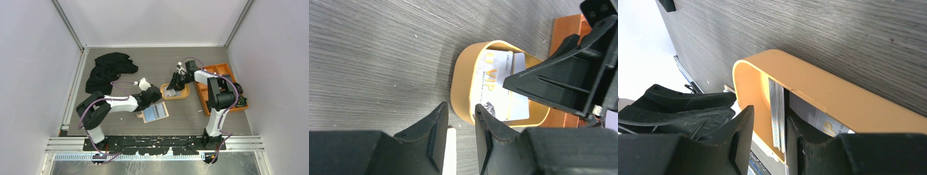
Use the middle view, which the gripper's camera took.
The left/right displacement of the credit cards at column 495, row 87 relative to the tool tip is 0.04 m right.
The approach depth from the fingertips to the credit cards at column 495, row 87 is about 0.04 m.
